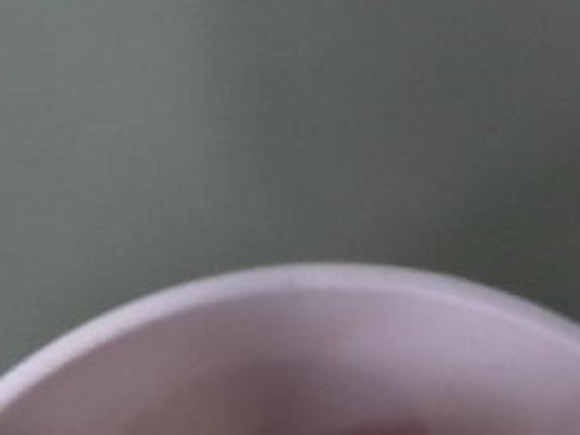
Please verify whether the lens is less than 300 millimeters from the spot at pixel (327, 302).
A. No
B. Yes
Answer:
B.
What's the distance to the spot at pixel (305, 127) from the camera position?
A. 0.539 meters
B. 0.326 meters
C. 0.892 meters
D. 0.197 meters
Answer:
D.
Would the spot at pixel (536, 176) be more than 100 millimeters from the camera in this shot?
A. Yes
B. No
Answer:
A.
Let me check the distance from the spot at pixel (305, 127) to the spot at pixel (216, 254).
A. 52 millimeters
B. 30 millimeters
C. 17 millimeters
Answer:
B.
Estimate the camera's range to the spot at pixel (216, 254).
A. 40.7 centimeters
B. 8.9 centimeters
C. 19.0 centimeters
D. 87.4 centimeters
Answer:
C.
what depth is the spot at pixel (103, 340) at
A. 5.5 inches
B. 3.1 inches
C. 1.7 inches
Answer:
A.
